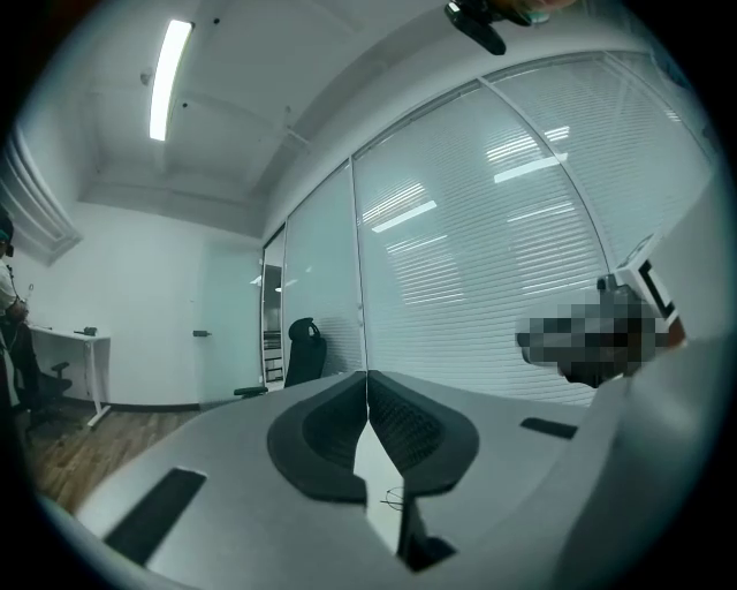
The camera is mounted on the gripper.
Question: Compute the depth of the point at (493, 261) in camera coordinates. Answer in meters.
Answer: about 0.588 m

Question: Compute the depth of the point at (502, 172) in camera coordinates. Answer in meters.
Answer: about 0.559 m

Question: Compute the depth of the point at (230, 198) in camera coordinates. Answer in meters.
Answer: about 2.243 m

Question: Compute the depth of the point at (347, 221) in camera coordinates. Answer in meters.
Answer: about 1.175 m

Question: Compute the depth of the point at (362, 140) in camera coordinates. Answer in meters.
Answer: about 1.164 m

